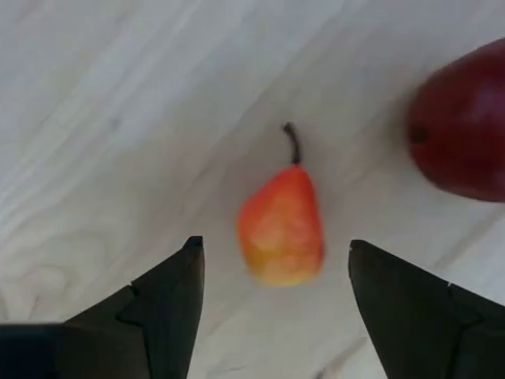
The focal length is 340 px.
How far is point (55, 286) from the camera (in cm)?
12.5
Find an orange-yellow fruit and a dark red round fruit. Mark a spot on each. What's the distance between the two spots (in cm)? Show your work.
Orange-yellow fruit: pixel (279, 227), depth ~ 10.3 cm
Dark red round fruit: pixel (491, 117), depth ~ 8.3 cm
Gap in the image plane ~ 5.8 cm
Depth gap = 10.3 - 8.3 = 2.0 cm
Distance = sqrt(gap in the image plane**2 + depth gap**2) = sqrt(5.8**2 + 2.0**2) = 6.1 cm
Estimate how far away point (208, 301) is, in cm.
13.0
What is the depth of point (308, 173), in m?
0.120
